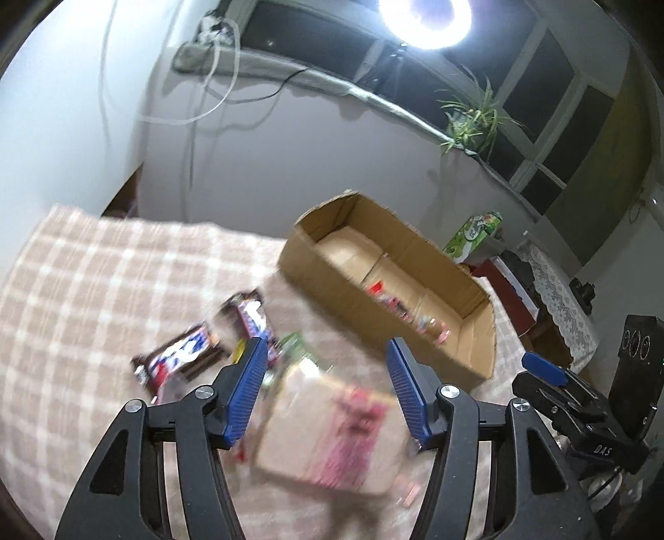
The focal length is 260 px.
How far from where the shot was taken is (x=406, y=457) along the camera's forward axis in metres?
0.180

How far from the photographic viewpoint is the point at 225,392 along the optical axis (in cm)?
7.5

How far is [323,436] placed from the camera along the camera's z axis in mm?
133

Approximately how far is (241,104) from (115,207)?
43.7 cm

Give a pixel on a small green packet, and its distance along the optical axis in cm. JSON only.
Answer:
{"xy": [294, 344], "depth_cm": 21.8}

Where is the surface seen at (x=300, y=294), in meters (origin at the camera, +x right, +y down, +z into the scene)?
(-0.028, 0.019, 0.263)

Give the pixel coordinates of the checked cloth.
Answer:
[91,273]

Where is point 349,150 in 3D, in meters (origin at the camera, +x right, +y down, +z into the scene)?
(0.057, -0.327, 0.607)

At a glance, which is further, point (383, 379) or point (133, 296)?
point (383, 379)

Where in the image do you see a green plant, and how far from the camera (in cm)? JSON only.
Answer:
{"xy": [473, 116], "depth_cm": 53.8}

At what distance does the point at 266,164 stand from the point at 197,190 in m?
0.203

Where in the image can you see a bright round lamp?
(423,20)

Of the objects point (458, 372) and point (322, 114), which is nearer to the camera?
point (458, 372)

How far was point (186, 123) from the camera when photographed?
1.516ft

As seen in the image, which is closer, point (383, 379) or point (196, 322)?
point (196, 322)

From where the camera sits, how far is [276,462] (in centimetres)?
12.1

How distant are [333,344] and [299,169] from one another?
1.718ft

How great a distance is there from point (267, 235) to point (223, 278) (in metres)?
0.552

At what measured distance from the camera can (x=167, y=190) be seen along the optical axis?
576 mm

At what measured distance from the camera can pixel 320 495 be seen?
0.136 metres

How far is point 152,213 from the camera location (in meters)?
0.615
